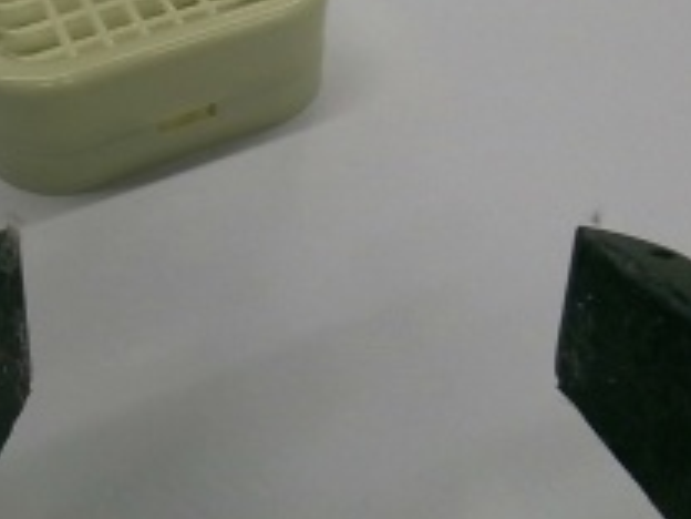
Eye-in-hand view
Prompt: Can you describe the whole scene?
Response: A pale green plastic container with rounded corners and a grid-like top sits on a plain, light grey-white surface, partly cut off at the upper left. The dark fingers of a gripper come in from the left and right edges, with nothing held between them. Soft shadows fall across the surface.

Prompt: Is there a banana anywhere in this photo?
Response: No, there is no banana.

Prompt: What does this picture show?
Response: It shows a pale green plastic container with a grid-like top on a light surface, with two dark gripper fingers at the sides of the view.

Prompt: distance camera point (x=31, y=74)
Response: ~13.0 centimetres

